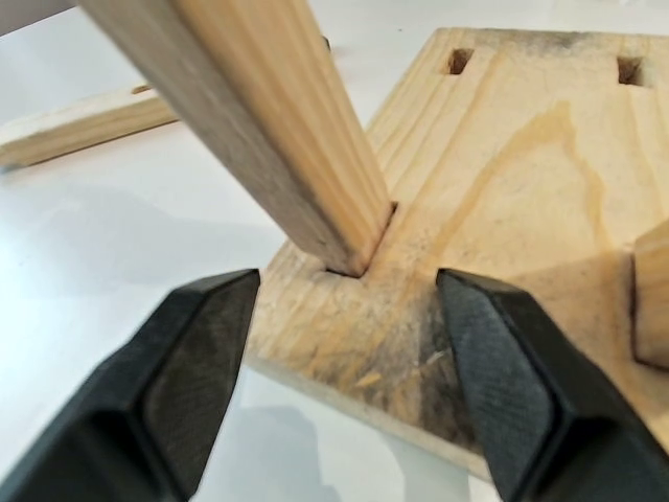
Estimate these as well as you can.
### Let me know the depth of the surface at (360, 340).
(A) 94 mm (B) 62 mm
A

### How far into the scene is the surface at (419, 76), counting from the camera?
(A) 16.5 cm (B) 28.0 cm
A

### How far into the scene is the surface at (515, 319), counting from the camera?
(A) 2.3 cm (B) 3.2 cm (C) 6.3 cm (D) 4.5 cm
C

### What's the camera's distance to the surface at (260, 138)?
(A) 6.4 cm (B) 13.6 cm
A

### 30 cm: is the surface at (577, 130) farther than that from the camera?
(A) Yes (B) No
B

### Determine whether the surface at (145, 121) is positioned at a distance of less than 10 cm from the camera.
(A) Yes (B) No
B

